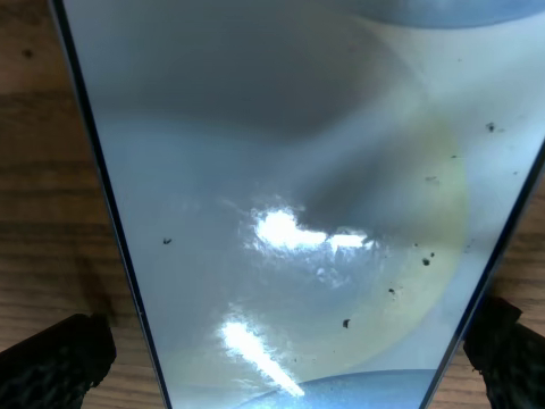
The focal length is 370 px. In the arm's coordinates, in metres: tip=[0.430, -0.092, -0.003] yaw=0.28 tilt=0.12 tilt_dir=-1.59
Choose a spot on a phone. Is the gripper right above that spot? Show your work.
Phone: at (325, 132)
Where the gripper would land: (273, 330)
Offset right in the image ≈ 0.008 m
Offset up in the image ≈ 0.055 m
Image right, in the arm's axes = (cos(yaw), sin(yaw)) = (cos(0.28), sin(0.28)) = (0.961, 0.276)
Image up, in the arm's axes = (-sin(yaw), cos(yaw)) = (-0.276, 0.961)
Move = offset right × image right + offset up × image up = 0.008 × (0.961, 0.276) + 0.055 × (-0.276, 0.961) = (-0.007, 0.055) m
New position = tip + move = (0.430, -0.092) + (-0.007, 0.055) = (0.423, -0.037) m
Length of the move = √((-0.007)² + 0.055²) = 0.055 m
Lined up (within 0.02 m)? 0.055 ≥ 0.02, so no
